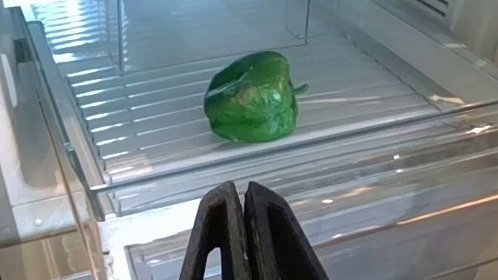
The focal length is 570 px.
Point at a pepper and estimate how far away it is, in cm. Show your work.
Position in the image: (252, 93)
Endpoints: (204, 96), (295, 96)
Span in the image = 295 − 204 = 91 px
Actual span ≈ 8.3 cm
Distance = focal length × actual span / span in the image = 570 × 8.3 / 91 = 52.0 cm
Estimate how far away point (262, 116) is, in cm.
51.3
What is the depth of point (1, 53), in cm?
44.3
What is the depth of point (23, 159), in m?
0.503
